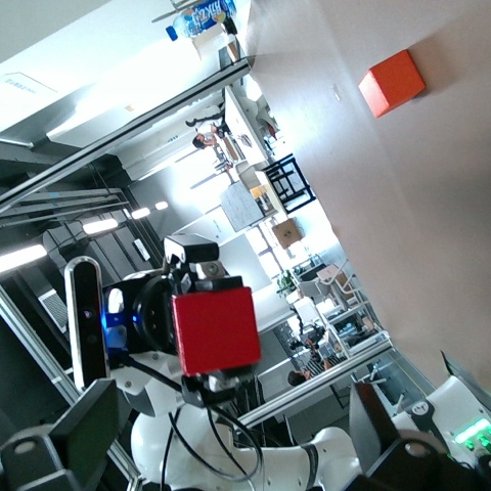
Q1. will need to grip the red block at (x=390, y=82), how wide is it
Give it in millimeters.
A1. 67 millimeters

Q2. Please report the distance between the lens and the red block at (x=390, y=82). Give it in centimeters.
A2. 44.2 centimeters

